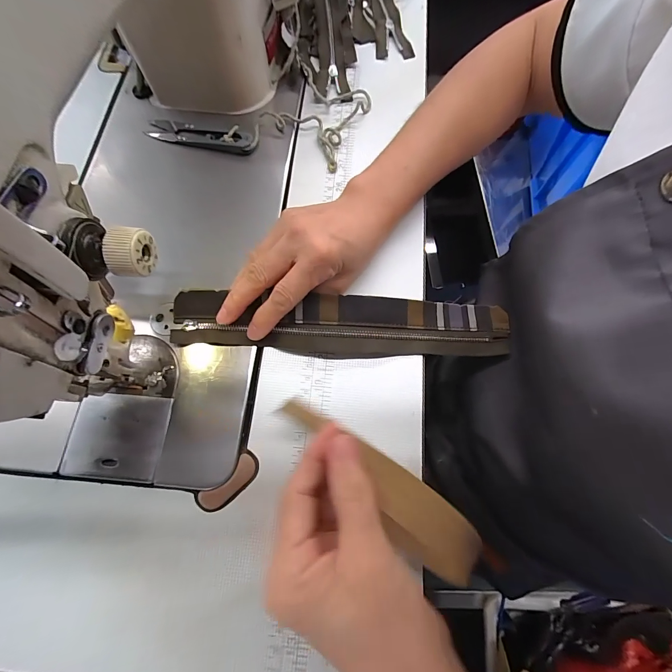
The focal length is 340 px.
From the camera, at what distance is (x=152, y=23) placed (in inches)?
10.12

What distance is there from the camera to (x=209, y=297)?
10.08 inches

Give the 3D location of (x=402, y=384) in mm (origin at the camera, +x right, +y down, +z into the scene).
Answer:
(49, 35, 250)

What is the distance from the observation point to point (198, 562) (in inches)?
8.26

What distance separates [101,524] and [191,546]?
6.0cm

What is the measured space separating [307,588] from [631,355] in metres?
0.177

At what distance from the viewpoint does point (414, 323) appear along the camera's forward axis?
0.258 meters

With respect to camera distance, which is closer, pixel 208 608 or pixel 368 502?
pixel 368 502

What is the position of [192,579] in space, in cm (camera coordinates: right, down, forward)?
(-8.8, 14.8, 20.7)

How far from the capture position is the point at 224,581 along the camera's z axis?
207 mm

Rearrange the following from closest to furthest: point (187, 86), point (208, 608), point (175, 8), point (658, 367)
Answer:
1. point (658, 367)
2. point (208, 608)
3. point (175, 8)
4. point (187, 86)

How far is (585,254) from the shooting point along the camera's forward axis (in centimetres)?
17.9

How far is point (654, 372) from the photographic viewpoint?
0.486 ft

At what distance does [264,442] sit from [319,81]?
0.337 metres

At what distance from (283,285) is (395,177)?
122mm

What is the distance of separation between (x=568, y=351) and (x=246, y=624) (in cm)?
23.6

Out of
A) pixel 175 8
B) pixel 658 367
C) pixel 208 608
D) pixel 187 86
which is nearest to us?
pixel 658 367

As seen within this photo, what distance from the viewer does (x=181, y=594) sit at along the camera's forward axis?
0.204m

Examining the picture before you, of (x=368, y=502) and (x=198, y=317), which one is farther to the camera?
(x=198, y=317)

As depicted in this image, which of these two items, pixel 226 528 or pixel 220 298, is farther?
pixel 220 298

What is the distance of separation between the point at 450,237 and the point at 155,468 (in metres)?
1.248

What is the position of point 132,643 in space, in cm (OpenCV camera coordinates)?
(-11.7, 17.7, 19.6)

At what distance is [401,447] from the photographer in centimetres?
23.1
